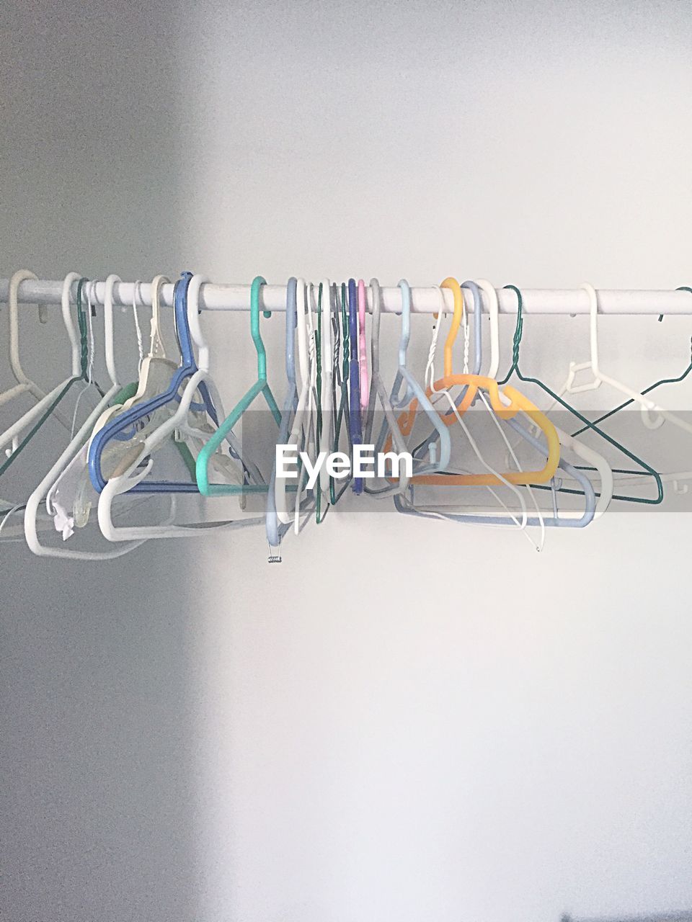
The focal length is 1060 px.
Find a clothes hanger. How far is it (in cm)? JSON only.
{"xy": [74, 454], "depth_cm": 89.7}
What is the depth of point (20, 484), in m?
1.228
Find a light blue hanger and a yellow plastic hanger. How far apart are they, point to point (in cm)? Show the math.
Light blue hanger: at (286, 415), depth ≈ 93.9 cm
Yellow plastic hanger: at (499, 407), depth ≈ 95.8 cm
Gap in the image plane ≈ 19.2 cm
Depth gap = 95.8 - 93.9 = 1.9 cm
Total distance = √(gap in the image plane² + depth gap²) = √(19.2² + 1.9²) = 19.3 cm
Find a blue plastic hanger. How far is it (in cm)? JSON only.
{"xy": [527, 438], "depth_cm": 99.2}
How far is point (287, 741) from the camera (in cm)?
132.0
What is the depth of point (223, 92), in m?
1.280
